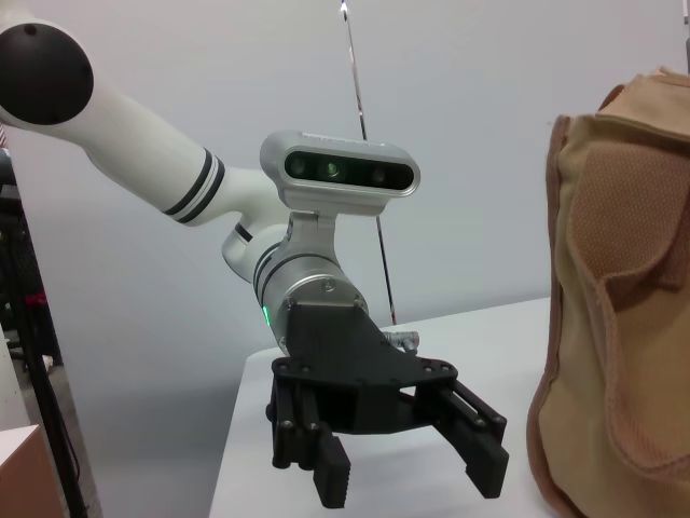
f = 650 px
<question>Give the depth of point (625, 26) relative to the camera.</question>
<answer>Roughly 77.0 centimetres.</answer>
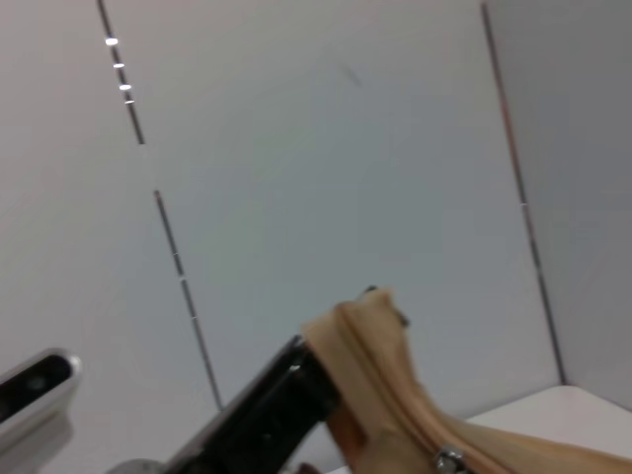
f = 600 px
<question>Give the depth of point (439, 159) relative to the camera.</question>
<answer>Roughly 67.4 centimetres.</answer>
